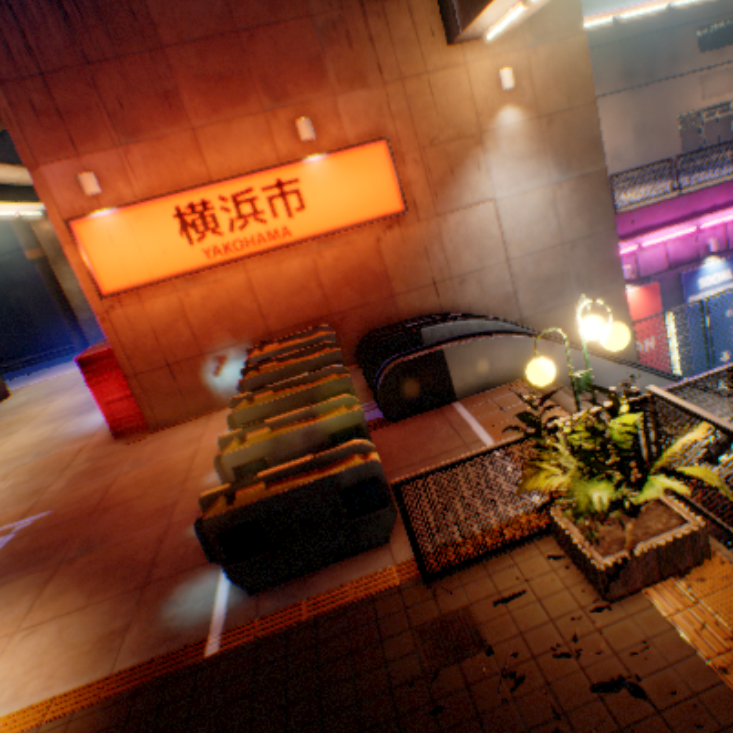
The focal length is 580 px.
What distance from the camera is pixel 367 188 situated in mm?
13187

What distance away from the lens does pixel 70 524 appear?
10.4 metres

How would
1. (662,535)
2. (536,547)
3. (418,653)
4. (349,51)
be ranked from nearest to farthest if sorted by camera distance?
(662,535), (418,653), (536,547), (349,51)

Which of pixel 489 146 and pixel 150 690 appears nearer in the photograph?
pixel 150 690

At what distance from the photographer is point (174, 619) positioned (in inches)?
268

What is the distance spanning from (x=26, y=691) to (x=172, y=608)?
4.80 ft

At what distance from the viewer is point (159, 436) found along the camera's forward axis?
13586 mm

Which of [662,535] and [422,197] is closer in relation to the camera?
[662,535]

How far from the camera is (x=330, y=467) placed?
21.7 feet

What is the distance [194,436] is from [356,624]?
799cm

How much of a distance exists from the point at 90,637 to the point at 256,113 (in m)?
10.1

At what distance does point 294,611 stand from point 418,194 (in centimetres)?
1001

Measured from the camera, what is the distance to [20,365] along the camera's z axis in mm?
36169

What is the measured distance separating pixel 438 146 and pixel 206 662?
11.3m

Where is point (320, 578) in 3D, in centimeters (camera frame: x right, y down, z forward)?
(-46, 236, 657)

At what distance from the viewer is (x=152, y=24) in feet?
40.1

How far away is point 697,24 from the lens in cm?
3692

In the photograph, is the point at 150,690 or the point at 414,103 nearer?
the point at 150,690

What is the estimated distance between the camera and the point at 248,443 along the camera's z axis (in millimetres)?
8157

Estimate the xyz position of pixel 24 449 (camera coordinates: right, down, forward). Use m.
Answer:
(-8.37, 2.11, 16.07)

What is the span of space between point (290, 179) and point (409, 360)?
549 centimetres

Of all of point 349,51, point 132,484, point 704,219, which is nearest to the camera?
point 132,484

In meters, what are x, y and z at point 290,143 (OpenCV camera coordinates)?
(-1.50, -4.78, 12.99)
